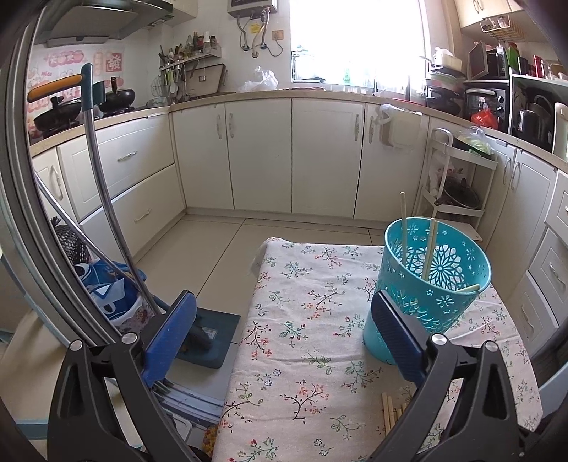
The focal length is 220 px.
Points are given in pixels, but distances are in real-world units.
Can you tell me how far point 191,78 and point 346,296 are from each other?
5.890 ft

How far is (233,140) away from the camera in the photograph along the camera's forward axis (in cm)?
114.4

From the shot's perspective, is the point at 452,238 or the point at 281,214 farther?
the point at 281,214

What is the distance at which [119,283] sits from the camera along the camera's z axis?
43.2 centimetres

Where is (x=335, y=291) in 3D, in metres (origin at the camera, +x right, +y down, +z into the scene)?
(0.088, 0.100, 0.347)

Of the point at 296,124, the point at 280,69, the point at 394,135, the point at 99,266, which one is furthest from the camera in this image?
the point at 280,69

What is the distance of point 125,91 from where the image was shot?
0.846 m

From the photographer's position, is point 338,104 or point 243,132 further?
point 243,132

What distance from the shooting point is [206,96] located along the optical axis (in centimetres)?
135.0

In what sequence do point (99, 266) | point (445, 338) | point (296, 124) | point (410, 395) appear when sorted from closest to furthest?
point (445, 338)
point (410, 395)
point (99, 266)
point (296, 124)

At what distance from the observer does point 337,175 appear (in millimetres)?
1148

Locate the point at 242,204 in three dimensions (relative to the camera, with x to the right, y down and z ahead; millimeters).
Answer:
(-253, -171, 1362)

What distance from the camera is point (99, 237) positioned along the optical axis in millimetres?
726

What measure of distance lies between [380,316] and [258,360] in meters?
0.207

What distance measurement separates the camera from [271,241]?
47.1 centimetres

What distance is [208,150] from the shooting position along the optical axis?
3.928 ft

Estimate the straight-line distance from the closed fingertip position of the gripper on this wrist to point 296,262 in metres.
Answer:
0.280

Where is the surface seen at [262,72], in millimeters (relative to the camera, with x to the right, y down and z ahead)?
(-122, -984, 1093)

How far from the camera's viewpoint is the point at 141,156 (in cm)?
94.3

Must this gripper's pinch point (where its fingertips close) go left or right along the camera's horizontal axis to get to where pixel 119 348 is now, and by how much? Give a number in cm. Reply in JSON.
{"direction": "left", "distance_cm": 6.1}

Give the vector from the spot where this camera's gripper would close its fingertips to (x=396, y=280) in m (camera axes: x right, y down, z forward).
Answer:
(0.104, 0.010, 0.047)

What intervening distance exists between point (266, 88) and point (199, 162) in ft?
2.010

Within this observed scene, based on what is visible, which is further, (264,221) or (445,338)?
(264,221)

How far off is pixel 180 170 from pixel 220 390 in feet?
4.188

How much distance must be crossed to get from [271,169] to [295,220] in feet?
1.150

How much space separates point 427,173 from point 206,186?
4.412 ft

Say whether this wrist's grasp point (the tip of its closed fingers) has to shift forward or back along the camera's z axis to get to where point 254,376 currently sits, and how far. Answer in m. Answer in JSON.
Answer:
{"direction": "forward", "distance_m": 0.092}
